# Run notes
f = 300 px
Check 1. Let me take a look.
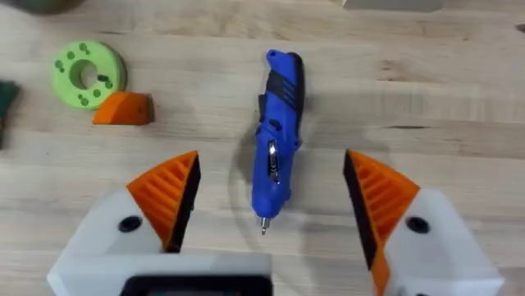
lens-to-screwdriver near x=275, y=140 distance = 35 centimeters.
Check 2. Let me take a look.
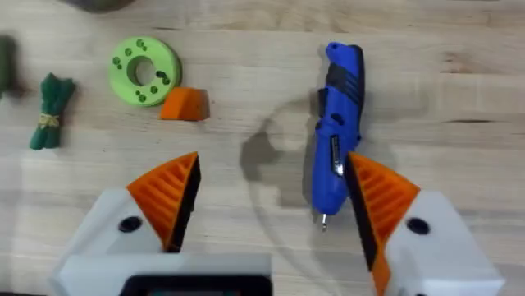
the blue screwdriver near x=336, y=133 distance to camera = 35 centimeters.
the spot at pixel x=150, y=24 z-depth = 39 centimeters.
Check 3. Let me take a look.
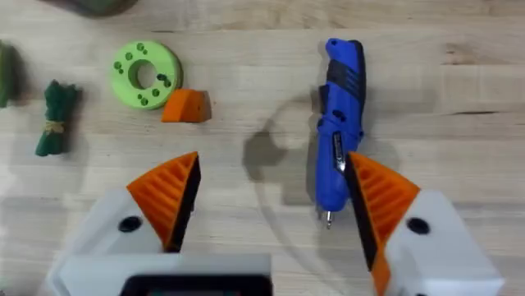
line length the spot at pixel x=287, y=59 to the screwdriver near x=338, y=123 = 11 centimeters.
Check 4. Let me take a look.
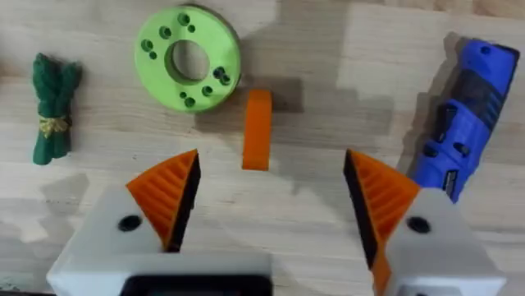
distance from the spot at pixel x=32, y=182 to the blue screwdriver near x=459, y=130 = 43 centimeters.
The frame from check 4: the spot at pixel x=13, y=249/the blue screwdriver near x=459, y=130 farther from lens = The spot at pixel x=13, y=249.
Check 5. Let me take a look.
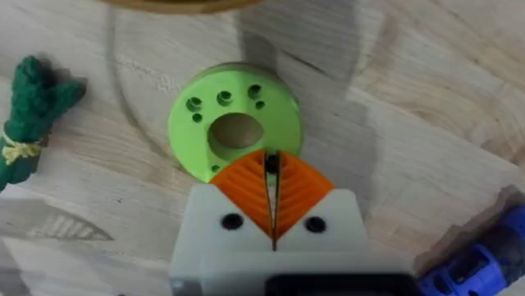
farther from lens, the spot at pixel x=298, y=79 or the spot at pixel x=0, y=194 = The spot at pixel x=0, y=194.
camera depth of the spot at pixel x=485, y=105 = 21 centimeters.
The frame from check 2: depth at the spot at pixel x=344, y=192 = 35 centimeters.
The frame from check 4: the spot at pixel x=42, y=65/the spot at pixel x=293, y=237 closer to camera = The spot at pixel x=42, y=65.
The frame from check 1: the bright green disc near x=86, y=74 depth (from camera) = 40 centimeters.
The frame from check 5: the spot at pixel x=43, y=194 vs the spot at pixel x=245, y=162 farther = The spot at pixel x=43, y=194.
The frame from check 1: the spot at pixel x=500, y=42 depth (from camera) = 38 centimeters.
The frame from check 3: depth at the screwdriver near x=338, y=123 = 34 centimeters.
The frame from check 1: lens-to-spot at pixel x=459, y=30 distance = 38 centimeters.
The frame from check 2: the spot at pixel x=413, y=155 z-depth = 38 centimeters.
